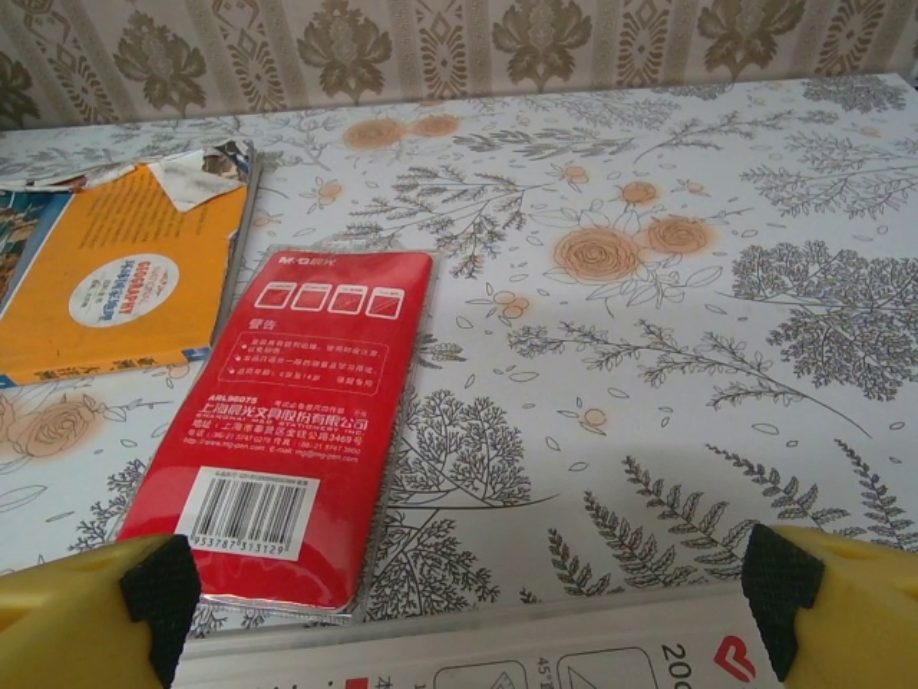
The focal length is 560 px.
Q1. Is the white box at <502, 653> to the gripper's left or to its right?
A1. Right.

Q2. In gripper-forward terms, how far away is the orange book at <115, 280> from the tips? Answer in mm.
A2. ~186 mm.

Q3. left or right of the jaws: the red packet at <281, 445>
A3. Left.

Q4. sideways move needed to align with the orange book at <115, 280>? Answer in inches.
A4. 6.6 in to the left.

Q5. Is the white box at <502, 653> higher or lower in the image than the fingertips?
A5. Lower.

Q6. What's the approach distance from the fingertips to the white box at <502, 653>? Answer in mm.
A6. ~34 mm.

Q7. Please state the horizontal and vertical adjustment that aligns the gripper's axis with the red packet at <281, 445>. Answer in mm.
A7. 63 mm to the left / 42 mm down.

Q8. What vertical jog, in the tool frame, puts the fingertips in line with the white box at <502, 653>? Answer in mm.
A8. 72 mm down.

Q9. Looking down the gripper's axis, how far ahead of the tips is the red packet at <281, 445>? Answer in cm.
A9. ~9.1 cm.

